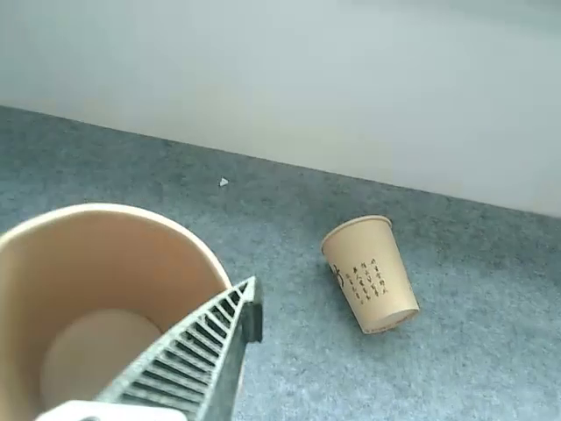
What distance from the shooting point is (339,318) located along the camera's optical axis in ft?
1.235

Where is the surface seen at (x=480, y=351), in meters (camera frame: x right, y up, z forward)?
(0.186, -0.132, 0.364)

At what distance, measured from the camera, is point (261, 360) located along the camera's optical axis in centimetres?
34.7

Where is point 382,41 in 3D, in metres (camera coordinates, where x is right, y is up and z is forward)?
(0.106, 0.164, 0.400)

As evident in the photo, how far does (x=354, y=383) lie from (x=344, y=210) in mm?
196

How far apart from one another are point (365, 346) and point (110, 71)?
430 millimetres

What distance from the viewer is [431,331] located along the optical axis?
14.70 inches

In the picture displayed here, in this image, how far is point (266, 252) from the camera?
1.387 ft

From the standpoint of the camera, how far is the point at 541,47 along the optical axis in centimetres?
36.3

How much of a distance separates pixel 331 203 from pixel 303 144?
0.089m

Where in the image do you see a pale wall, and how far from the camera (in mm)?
(281, 78), 453 mm

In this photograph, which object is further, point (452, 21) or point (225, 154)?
point (225, 154)

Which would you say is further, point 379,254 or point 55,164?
point 55,164

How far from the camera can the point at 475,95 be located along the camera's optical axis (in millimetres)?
413

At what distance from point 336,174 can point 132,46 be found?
0.286m

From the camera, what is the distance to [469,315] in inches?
15.27

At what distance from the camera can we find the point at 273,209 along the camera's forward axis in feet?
1.522

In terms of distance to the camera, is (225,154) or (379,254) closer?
(379,254)
